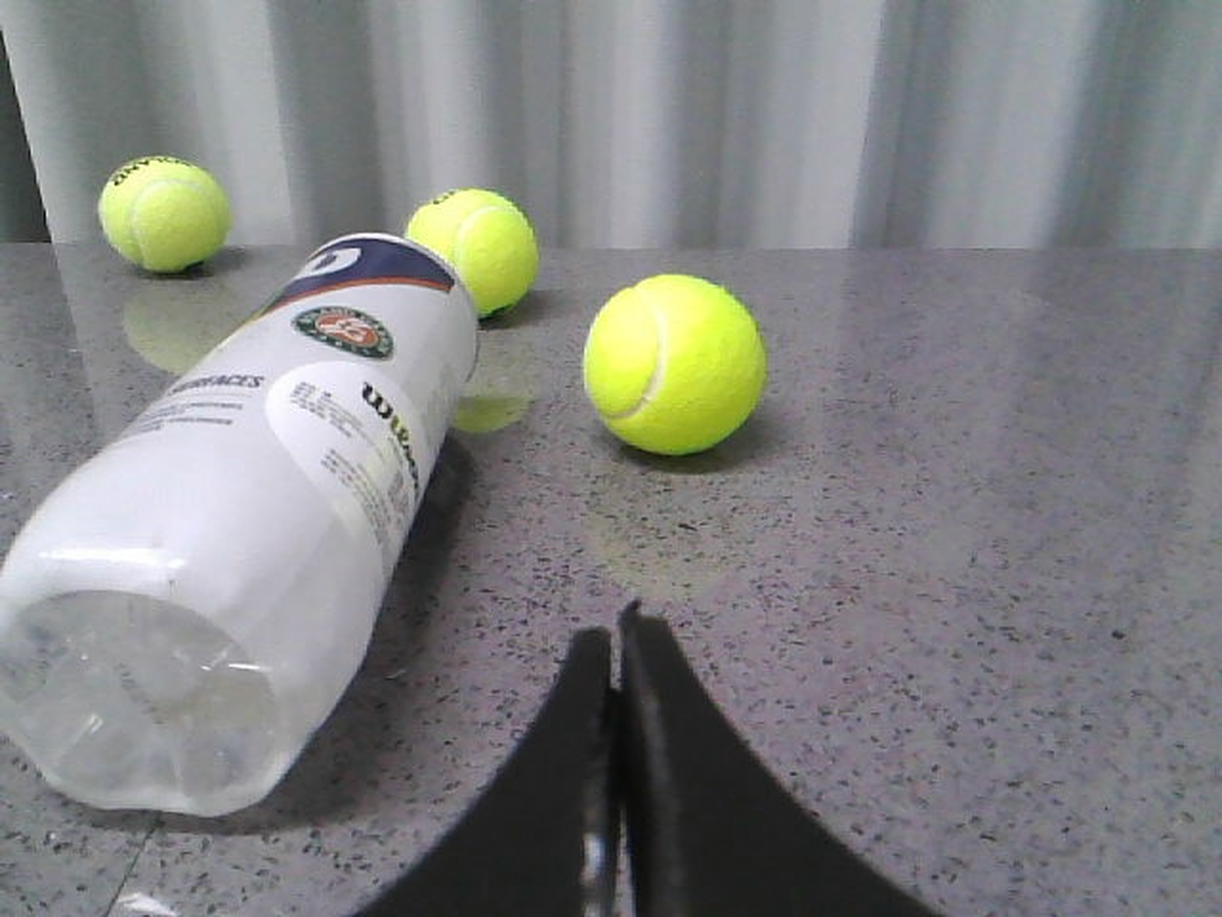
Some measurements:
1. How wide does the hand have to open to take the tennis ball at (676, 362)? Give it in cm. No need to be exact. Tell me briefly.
Roughly 7 cm.
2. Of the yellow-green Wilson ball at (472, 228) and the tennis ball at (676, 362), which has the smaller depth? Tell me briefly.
Going with the tennis ball.
